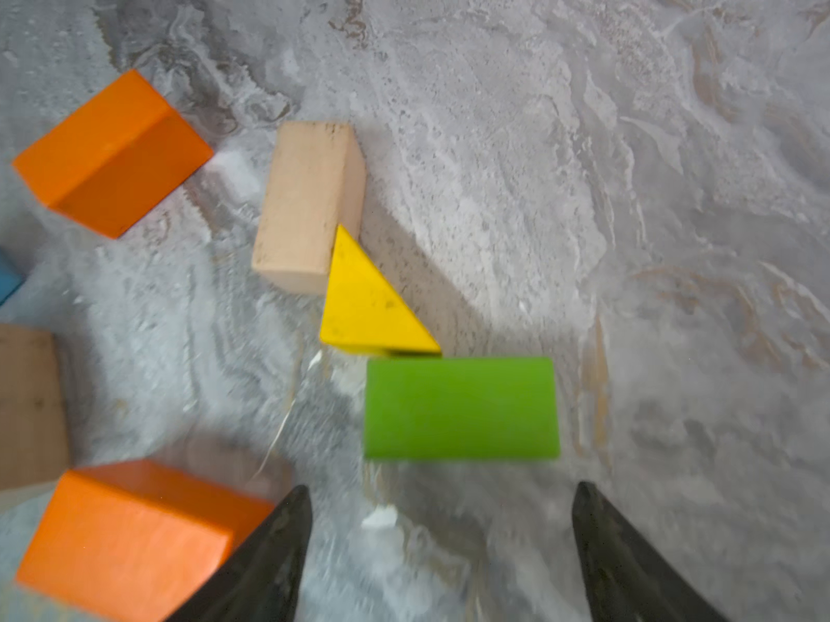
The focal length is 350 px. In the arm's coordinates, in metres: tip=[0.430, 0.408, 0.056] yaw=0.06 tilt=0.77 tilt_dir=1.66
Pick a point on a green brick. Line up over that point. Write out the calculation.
Green brick: pixel (460, 407)
Where the gripper would land: (450, 483)
Gap right in the image ≈ 0.003 m
Gap up in the image ≈ 0.024 m
Image right, in the arm's axes = (cos(yaw), sin(yaw)) = (cos(0.06), sin(0.06)) = (0.998, 0.060)
Image up, in the arm's axes = (-sin(yaw), cos(yaw)) = (-0.060, 0.998)
Move = gap right * image right + gap up * image up = 0.003 * (0.998, 0.060) + 0.024 * (-0.060, 0.998) = (0.002, 0.024) m
Goal = tip + move = (0.430, 0.408) + (0.002, 0.024) = (0.432, 0.432) m
Length of the move = sqrt(0.002^2 + 0.024^2) = 0.024 m
Lined up before the move (within 0.02 m)? 0.024 >= 0.02, so no
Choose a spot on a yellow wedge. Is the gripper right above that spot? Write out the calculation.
Yellow wedge: pixel (364, 302)
Where the gripper would land: (450, 483)
Gap right in the image ≈ -0.030 m
Gap up in the image ≈ 0.056 m
Image right, in the arm's axes = (cos(yaw), sin(yaw)) = (cos(0.06), sin(0.06)) = (0.998, 0.060)
Image up, in the arm's axes = (-sin(yaw), cos(yaw)) = (-0.060, 0.998)
Move = gap right * image right + gap up * image up = -0.030 * (0.998, 0.060) + 0.056 * (-0.060, 0.998) = (-0.033, 0.054) m
Goal = tip + move = (0.430, 0.408) + (-0.033, 0.054) = (0.397, 0.462) m
Length of the move = sqrt((-0.033)^2 + 0.054^2) = 0.063 m
Lined up (within 0.02 m)? 0.063 >= 0.02, so no
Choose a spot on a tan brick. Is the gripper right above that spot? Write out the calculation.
Tan brick: pixel (307, 204)
Where the gripper would land: (450, 483)
Gap right in the image ≈ -0.053 m
Gap up in the image ≈ 0.091 m
Image right, in the arm's axes = (cos(yaw), sin(yaw)) = (cos(0.06), sin(0.06)) = (0.998, 0.060)
Image up, in the arm's axes = (-sin(yaw), cos(yaw)) = (-0.060, 0.998)
Move = gap right * image right + gap up * image up = -0.053 * (0.998, 0.060) + 0.091 * (-0.060, 0.998) = (-0.058, 0.088) m
Goal = tip + move = (0.430, 0.408) + (-0.058, 0.088) = (0.372, 0.496) m
Length of the move = sqrt((-0.058)^2 + 0.088^2) = 0.105 m
Lined up (within 0.02 m)? 0.105 >= 0.02, so no
